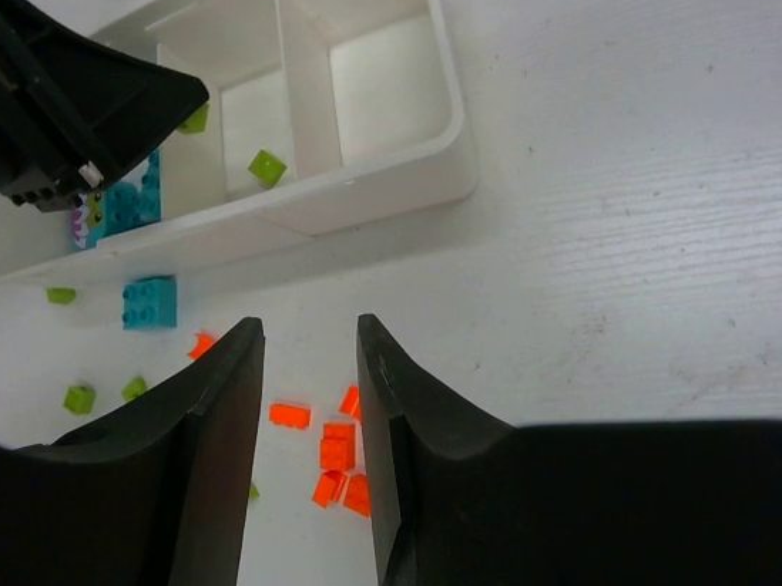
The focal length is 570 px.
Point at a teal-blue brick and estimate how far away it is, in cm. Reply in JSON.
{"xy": [150, 299], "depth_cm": 37.6}
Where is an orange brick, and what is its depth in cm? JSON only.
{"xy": [284, 414], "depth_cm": 33.0}
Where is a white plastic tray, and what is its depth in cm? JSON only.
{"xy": [312, 33], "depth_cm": 33.9}
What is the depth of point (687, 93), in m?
0.267
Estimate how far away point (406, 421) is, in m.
0.078
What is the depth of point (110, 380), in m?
0.406
